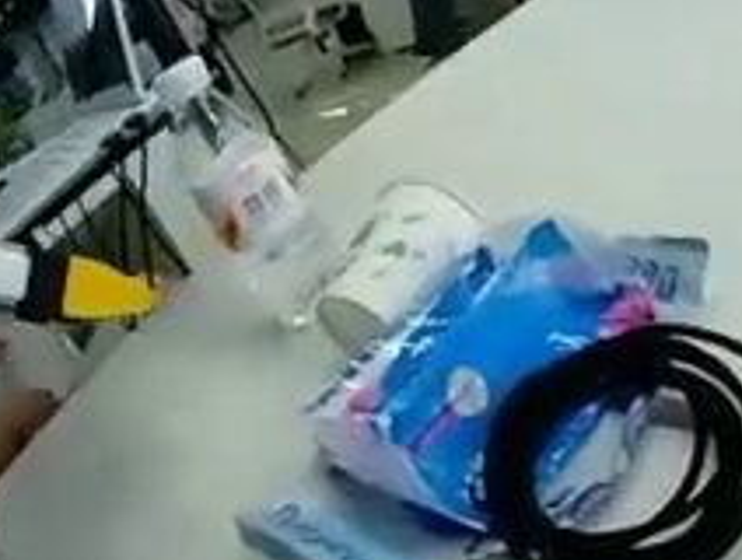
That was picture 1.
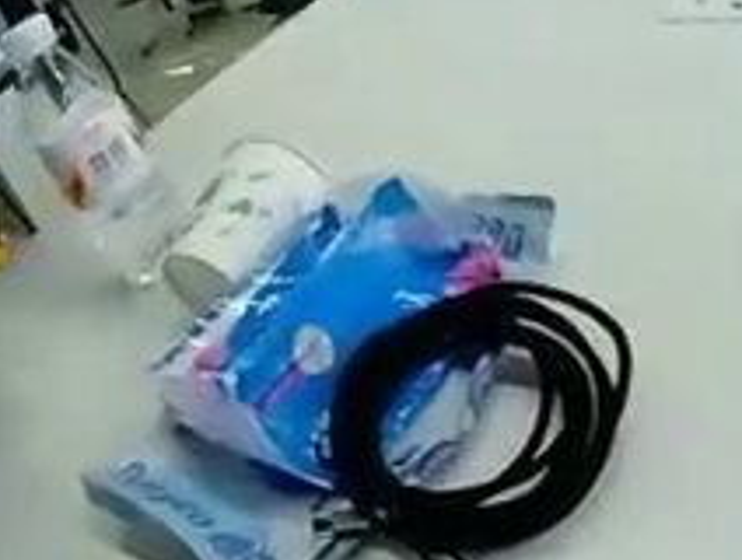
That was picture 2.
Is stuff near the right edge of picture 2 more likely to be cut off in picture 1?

yes

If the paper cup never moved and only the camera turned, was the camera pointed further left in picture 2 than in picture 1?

no

